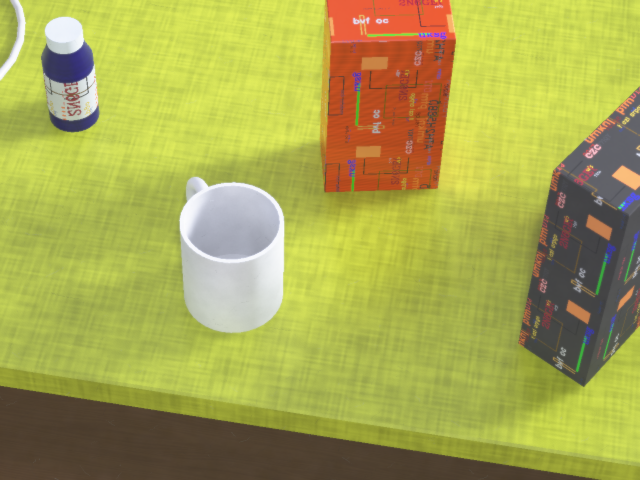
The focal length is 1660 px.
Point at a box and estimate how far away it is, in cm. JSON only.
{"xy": [385, 93], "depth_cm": 129.6}
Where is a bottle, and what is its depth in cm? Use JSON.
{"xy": [69, 76], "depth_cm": 136.8}
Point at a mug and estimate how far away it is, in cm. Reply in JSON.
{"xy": [231, 235], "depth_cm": 131.7}
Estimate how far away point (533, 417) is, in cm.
124.9
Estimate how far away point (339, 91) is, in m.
1.291
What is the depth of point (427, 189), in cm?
138.9
